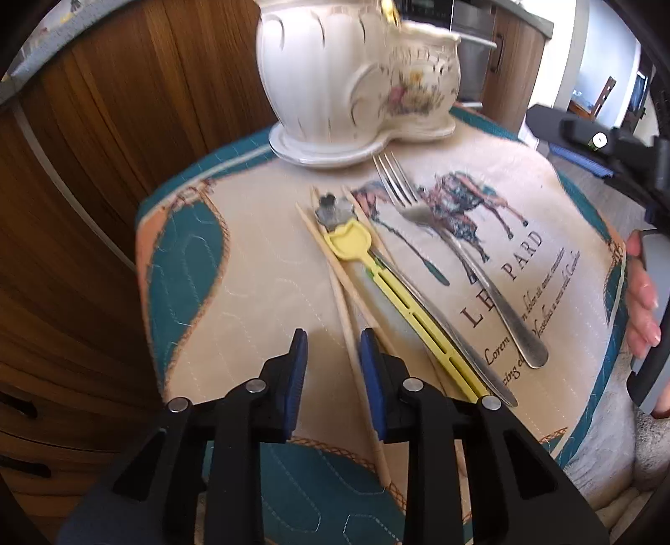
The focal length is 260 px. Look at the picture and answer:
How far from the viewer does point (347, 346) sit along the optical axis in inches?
5.02

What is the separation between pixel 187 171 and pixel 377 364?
0.775ft

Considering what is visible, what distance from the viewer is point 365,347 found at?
0.347ft

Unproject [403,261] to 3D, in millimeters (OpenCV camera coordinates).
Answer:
(44, -8, 153)

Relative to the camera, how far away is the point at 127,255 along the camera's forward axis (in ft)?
1.438

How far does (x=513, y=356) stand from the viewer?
0.117 m

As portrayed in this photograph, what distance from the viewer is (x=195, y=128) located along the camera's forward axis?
0.344m

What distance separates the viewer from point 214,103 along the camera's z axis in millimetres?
327

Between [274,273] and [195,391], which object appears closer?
[195,391]

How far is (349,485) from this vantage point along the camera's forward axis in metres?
0.091

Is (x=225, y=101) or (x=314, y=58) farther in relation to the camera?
(x=225, y=101)

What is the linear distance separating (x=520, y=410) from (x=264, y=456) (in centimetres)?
13.8

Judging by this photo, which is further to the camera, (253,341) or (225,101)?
(225,101)

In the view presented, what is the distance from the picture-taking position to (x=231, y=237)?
0.165m

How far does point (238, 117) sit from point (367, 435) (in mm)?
478

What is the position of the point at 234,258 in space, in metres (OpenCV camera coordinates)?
(-0.062, -0.010, 0.157)

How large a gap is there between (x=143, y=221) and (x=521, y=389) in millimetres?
313

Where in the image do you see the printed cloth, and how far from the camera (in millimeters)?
[260, 285], 147 millimeters
